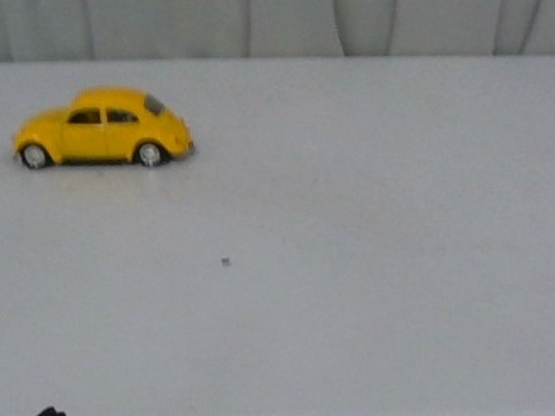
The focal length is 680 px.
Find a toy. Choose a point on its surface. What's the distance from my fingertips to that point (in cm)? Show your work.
Where the fingertips would meet: pixel (311, 413), depth ≈ 10.0 cm
Toy: pixel (109, 124), depth ≈ 48.0 cm
Ahead = object depth − fingertip depth = 48.0 − 10.0 = 38.0 cm
Right of the fingertips ≈ -11.4 cm
Down from the fingertips ≈ -11.9 cm
Straight-line distance = √(ahead² + right² + down²) = √(38.0² + (-11.4)² + (-11.9)²) = 41.4 cm
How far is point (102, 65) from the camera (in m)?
0.688
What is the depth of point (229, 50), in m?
0.657
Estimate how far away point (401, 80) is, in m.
0.641
